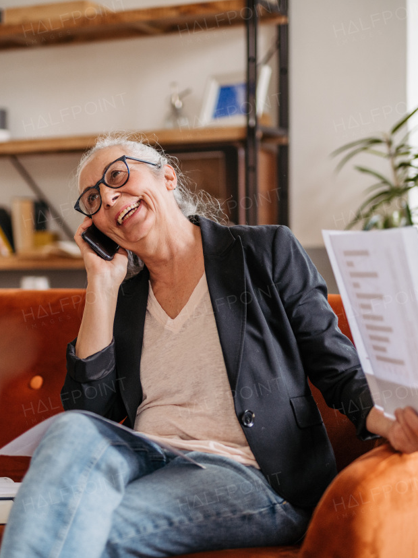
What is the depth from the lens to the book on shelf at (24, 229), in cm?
305.9
